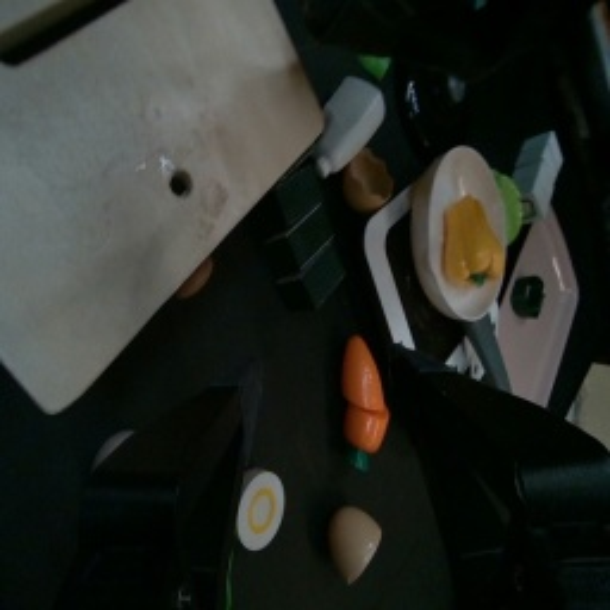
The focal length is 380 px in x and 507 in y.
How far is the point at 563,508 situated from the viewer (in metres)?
0.068

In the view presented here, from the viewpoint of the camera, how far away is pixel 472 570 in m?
0.097

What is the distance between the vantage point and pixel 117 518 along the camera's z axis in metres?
0.070

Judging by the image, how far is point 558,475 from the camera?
0.069 metres

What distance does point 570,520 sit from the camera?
0.224 ft
